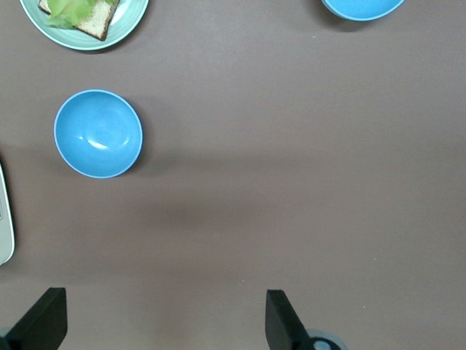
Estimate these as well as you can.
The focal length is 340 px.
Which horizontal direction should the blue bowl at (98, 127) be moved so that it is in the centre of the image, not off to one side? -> Right
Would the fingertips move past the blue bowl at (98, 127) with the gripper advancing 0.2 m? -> No
